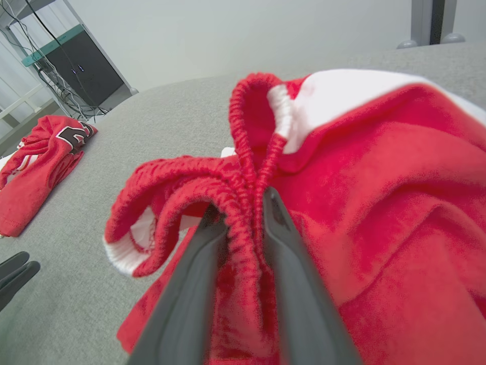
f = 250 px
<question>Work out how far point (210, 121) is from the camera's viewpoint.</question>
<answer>I'd estimate 29.4 centimetres.</answer>
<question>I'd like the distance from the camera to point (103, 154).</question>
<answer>Its depth is about 35.8 centimetres.</answer>
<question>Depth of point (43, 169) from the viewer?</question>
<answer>That's 33.8 centimetres.</answer>
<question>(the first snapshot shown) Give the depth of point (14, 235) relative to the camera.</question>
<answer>About 29.7 centimetres.</answer>
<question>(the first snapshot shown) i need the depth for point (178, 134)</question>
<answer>It's about 30.2 centimetres away.</answer>
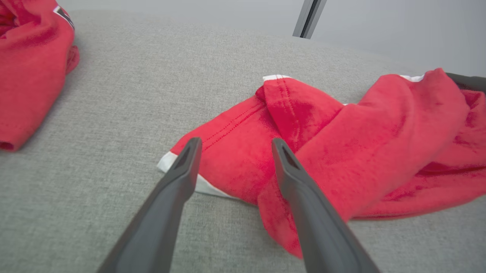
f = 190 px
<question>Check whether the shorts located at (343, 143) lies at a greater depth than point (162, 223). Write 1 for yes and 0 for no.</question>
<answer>1</answer>
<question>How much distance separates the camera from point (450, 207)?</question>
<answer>14.4 centimetres from the camera.</answer>
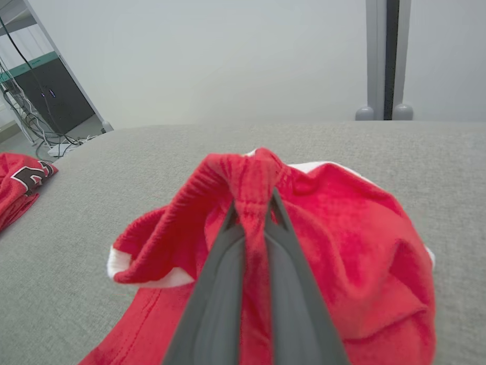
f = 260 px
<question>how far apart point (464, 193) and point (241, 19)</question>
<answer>That's roughly 55.2 centimetres.</answer>
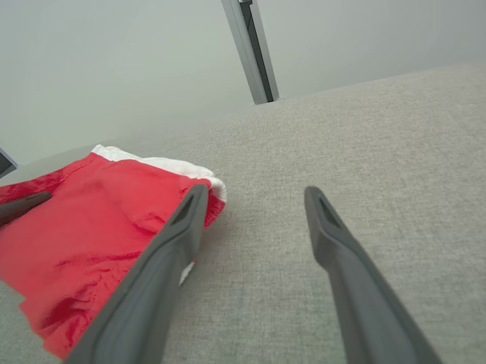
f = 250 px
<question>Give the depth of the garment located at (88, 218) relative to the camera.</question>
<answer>Its depth is about 20.6 centimetres.</answer>
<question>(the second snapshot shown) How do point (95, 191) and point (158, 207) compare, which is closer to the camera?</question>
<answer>Point (158, 207) is closest.</answer>
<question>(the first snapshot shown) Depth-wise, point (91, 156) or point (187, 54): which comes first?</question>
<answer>The closer one is point (91, 156).</answer>
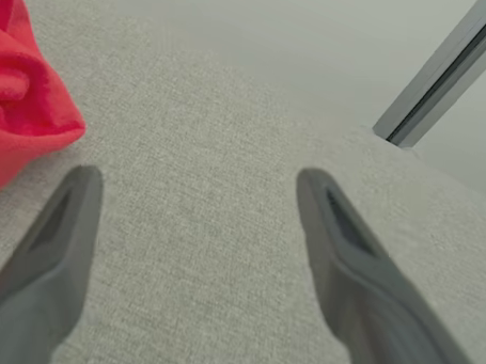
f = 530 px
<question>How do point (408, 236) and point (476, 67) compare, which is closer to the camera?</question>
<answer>Point (408, 236).</answer>
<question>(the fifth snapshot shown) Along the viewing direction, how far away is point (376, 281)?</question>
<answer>It's 7.8 centimetres away.</answer>
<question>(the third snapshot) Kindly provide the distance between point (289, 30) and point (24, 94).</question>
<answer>The distance is about 171.8 centimetres.</answer>
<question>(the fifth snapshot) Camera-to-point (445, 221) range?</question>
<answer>Estimated at 35.5 centimetres.</answer>
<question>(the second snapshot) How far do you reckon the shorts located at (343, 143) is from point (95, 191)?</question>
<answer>My estimate is 16.3 centimetres.</answer>
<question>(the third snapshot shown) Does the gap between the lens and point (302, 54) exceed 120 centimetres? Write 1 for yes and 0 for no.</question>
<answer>0</answer>
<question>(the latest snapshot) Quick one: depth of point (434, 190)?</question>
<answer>The camera is 38.3 centimetres from point (434, 190).</answer>
